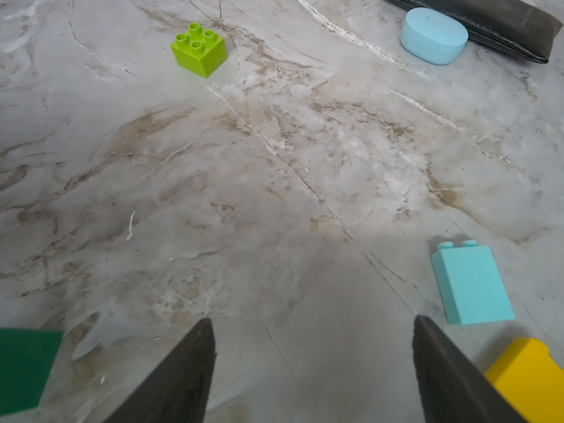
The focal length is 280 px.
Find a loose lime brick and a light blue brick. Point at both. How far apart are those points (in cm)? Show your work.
Loose lime brick: at (198, 47), depth: about 22.6 cm
Light blue brick: at (471, 286), depth: about 16.1 cm
Difference across the image: about 24.0 cm
Depth difference = 22.6 - 16.1 = 6.5 cm
Total distance = sqrt(difference across the image^2 + depth difference^2) = sqrt(24.0^2 + 6.5^2) = 24.9 cm
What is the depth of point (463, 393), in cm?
6.5
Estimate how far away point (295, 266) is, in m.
0.174
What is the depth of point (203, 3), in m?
0.292
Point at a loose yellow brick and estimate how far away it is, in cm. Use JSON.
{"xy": [533, 383], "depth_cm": 14.1}
